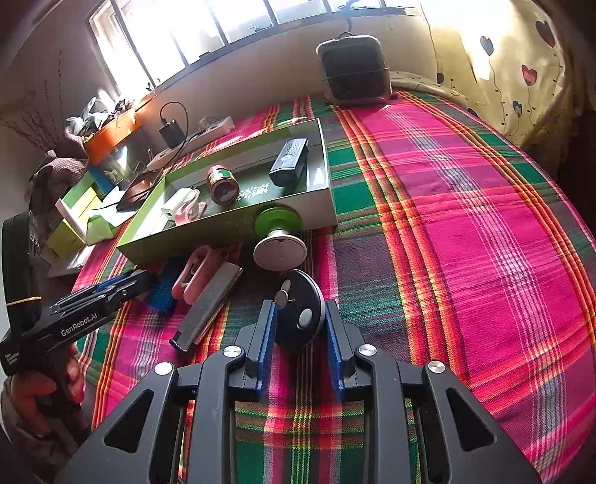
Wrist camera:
I want to know how far pixel <276, 426> is from the camera. Measure in centimetres. 9.3 cm
Depth to pixel <125, 239>, please. Measure in centimetres. 21.8 cm
From where the camera stands, is pixel <205, 169> or pixel <266, 122> closer? Pixel <205, 169>
What distance separates pixel <432, 140> from pixel <266, 122> in centimetres? 32.6 cm
